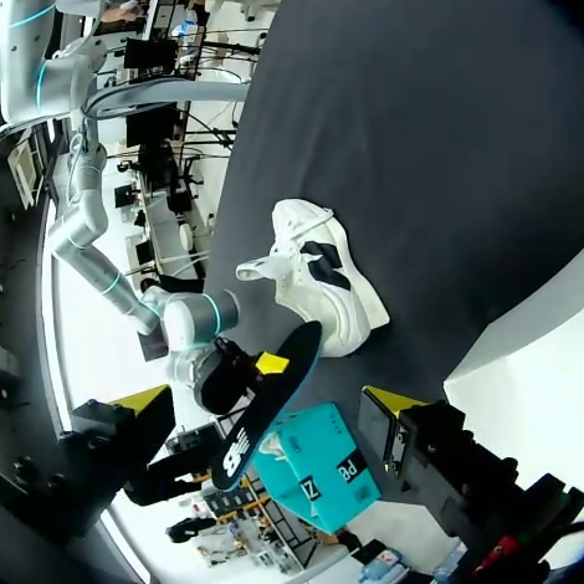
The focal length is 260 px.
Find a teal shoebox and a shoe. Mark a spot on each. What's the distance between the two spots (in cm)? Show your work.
Teal shoebox: pixel (310, 465), depth ≈ 44.7 cm
Shoe: pixel (321, 285), depth ≈ 36.0 cm
Offset in the image plane ≈ 36.3 cm
Depth offset = 44.7 − 36.0 = 8.7 cm
Total distance = √(offset in the image plane² + depth offset²) = √(36.3² + 8.7²) = 37.3 cm
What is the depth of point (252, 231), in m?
0.672
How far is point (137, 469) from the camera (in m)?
0.065
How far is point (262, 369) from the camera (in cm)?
35.5
